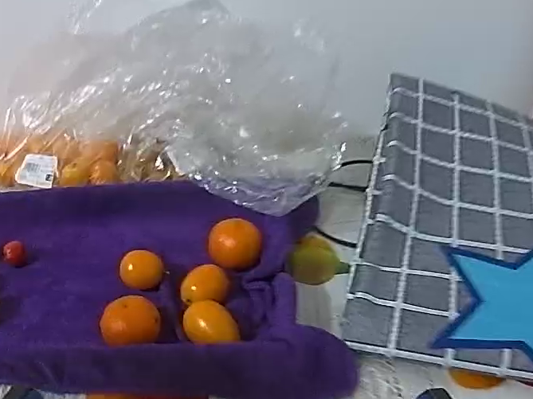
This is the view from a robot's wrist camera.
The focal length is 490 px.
The estimated width of the orange at pixel [234, 242] is 4.2 centimeters.
